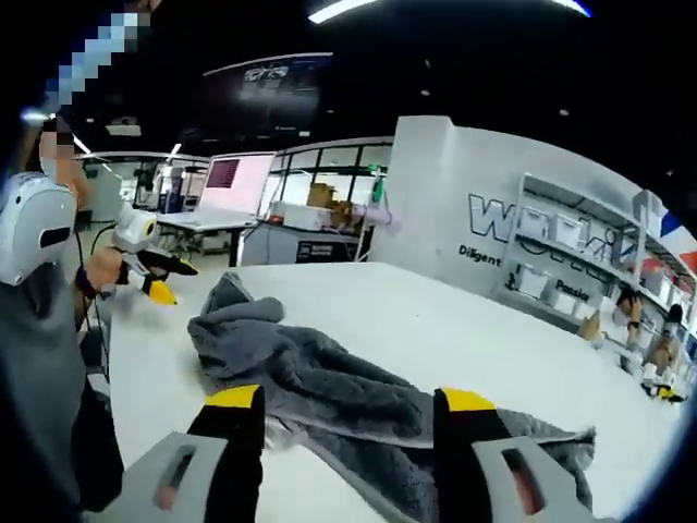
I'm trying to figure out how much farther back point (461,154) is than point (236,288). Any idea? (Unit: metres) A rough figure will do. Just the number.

2.0

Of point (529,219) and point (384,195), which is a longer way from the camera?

point (384,195)

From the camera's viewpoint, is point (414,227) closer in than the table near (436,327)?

no

